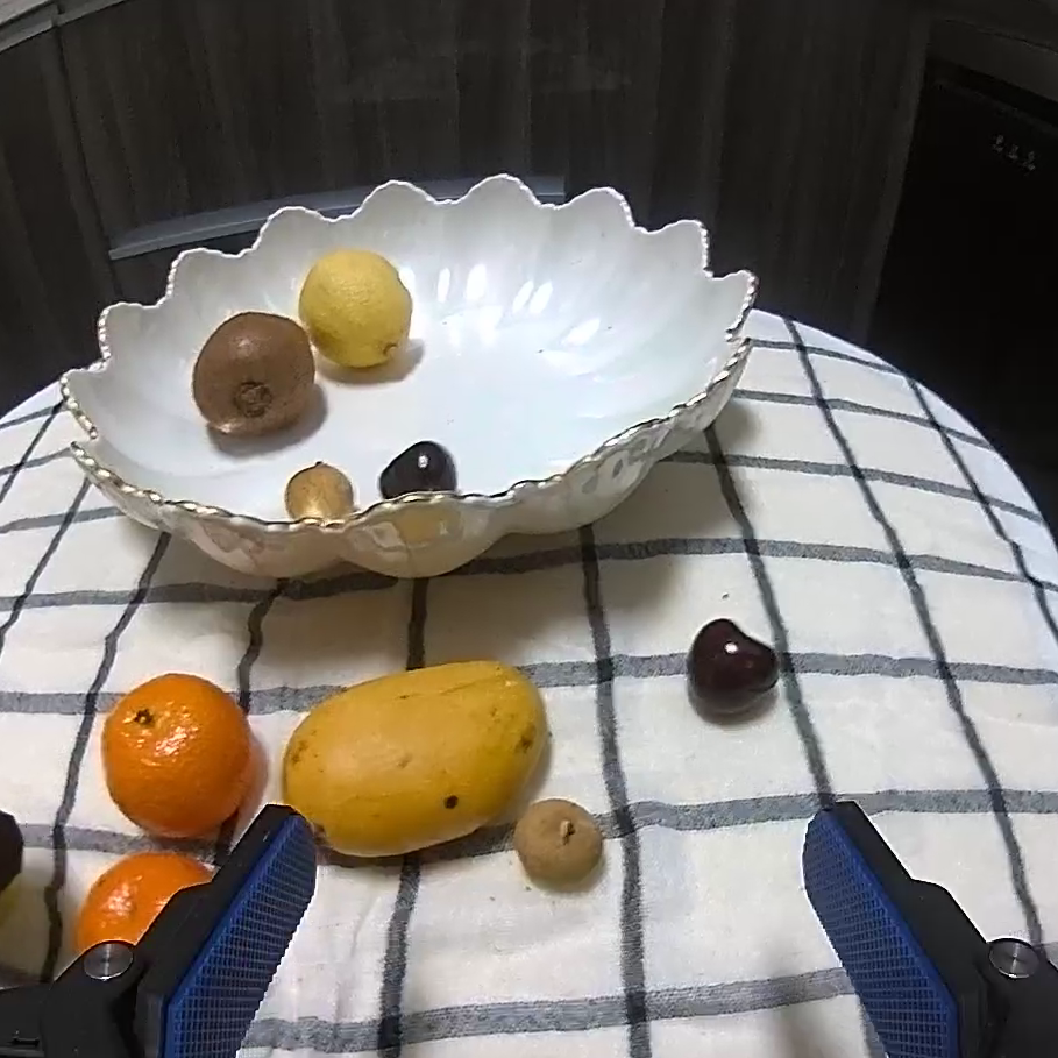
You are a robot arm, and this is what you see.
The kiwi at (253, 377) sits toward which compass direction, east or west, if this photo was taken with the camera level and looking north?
west

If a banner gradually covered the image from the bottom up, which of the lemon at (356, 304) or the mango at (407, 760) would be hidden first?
the mango

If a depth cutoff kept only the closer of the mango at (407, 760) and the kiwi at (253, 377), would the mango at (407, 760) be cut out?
no

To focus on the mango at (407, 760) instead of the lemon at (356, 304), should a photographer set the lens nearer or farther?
nearer

